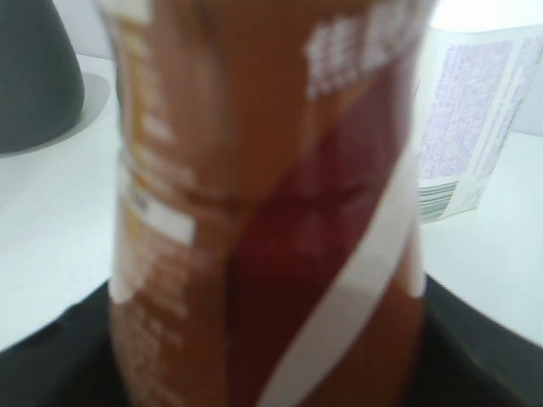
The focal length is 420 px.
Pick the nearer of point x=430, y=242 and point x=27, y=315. point x=27, y=315
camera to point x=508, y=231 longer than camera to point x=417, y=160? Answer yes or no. yes
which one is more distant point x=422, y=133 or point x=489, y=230 point x=489, y=230
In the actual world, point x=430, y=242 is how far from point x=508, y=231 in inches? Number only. 1.4
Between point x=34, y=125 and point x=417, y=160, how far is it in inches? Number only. 7.8
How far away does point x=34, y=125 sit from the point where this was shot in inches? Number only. 8.9
